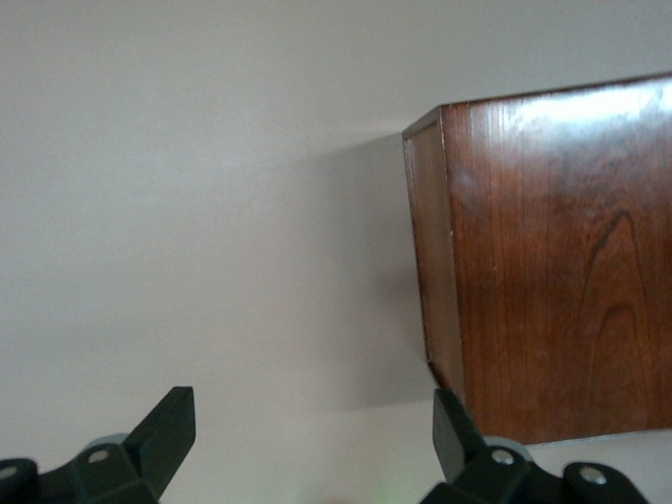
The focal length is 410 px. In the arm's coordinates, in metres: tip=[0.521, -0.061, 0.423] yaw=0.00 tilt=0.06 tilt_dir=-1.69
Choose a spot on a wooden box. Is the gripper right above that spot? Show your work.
Wooden box: pixel (540, 191)
Going straight down, the gripper lands at: (334, 256)
Gap right in the image ≈ 0.191 m
Gap up in the image ≈ 0.086 m
Image right, in the arm's axes = (cos(yaw), sin(yaw)) = (cos(0.00), sin(0.00)) = (1.000, 0.000)
Image up, in the arm's axes = (-sin(yaw), cos(yaw)) = (0.000, 1.000)
Move = gap right * image right + gap up * image up = 0.191 * (1.000, 0.000) + 0.086 * (0.000, 1.000) = (0.191, 0.086) m
Goal = tip + move = (0.521, -0.061) + (0.191, 0.086) = (0.712, 0.025) m
Distance to move = sqrt(0.191^2 + 0.086^2) = 0.209 m
Lined up (within 0.02 m)? 0.209 >= 0.02, so no
